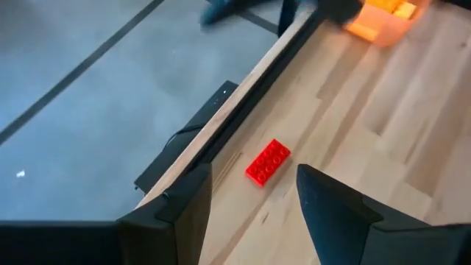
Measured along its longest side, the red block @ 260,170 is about 6.3 cm.
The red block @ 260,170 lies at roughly 32.3 cm from the camera.
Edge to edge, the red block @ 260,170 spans 3.1 cm.
